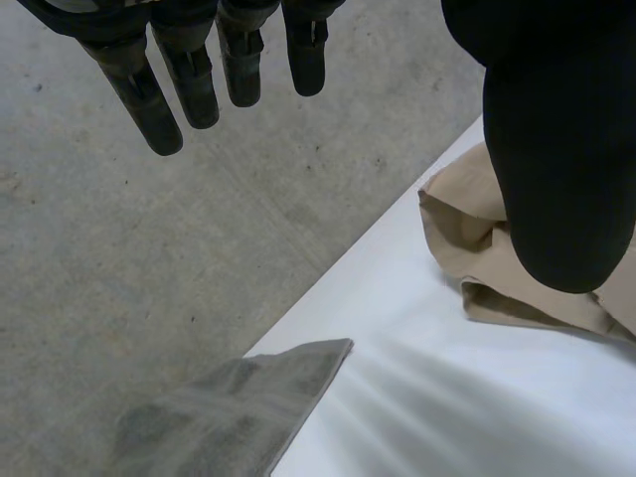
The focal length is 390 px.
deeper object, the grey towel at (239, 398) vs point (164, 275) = point (164, 275)
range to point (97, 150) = 56.6cm
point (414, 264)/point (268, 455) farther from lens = point (414, 264)
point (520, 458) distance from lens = 18.8cm
